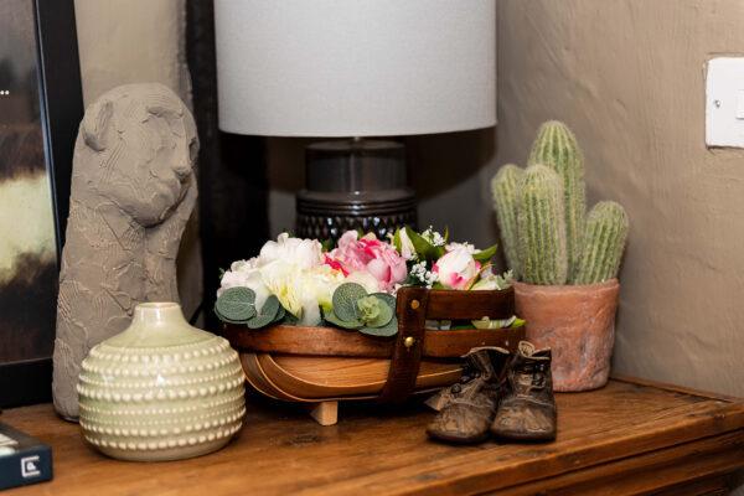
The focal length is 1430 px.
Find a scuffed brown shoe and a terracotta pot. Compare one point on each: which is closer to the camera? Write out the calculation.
Scuffed brown shoe: at (527, 398), depth ≈ 118.7 cm
Terracotta pot: at (572, 329), depth ≈ 134.2 cm
Depths: 118.7 < 134.2
Closer: scuffed brown shoe
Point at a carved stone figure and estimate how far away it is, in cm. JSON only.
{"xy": [122, 221], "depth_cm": 125.5}
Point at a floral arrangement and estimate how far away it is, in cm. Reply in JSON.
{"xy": [351, 279], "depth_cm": 122.3}
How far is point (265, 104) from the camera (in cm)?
134.7
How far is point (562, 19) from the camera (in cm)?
146.5
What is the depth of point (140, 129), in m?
1.249
